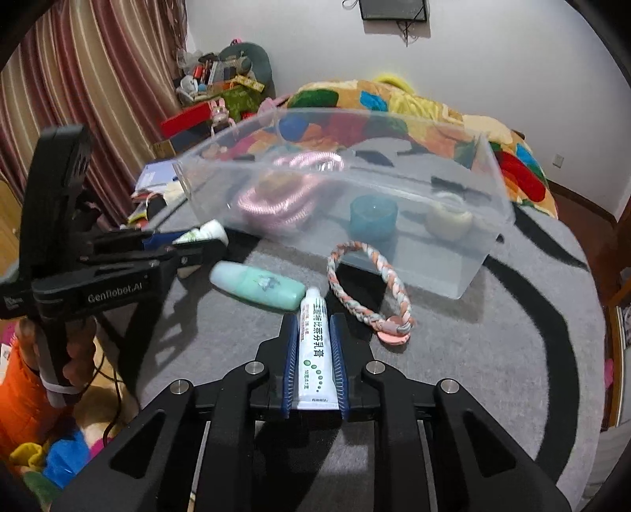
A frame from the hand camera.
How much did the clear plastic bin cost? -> The photo doesn't show what the bin cost, so I can't tell.
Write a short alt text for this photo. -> A black robot gripper closes around a small white tube in front of a clear plastic bin on a grey and black patterned surface.
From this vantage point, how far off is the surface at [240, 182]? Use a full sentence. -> Relative to the camera, the surface at [240, 182] sits at a depth of 16.5 centimeters.
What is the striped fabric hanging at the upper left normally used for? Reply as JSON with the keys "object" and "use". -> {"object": "curtain", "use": "covering a window to block light and give privacy"}
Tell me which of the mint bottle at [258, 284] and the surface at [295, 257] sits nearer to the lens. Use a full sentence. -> Of the mint bottle at [258, 284] and the surface at [295, 257], the camera is closer to the mint bottle at [258, 284].
